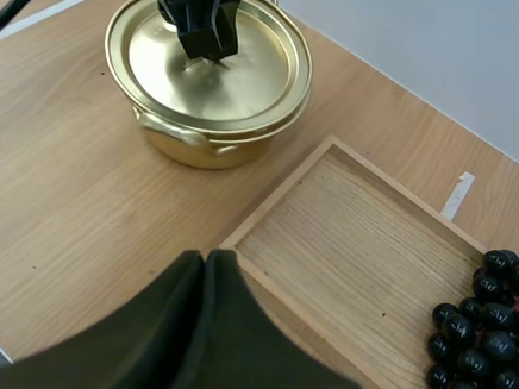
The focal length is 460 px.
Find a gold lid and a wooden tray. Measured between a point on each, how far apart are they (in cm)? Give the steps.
Gold lid: at (245, 96), depth: about 37.0 cm
Wooden tray: at (348, 259), depth: about 37.4 cm
Difference across the image: about 15.6 cm
Depth difference = 37.4 - 37.0 = 0.4 cm
Straight-line distance = sqrt(difference across the image^2 + depth difference^2) = sqrt(15.6^2 + 0.4^2) = 15.6 cm
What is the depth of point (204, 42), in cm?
31.4
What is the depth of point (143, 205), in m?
0.376
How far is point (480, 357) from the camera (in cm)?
30.2
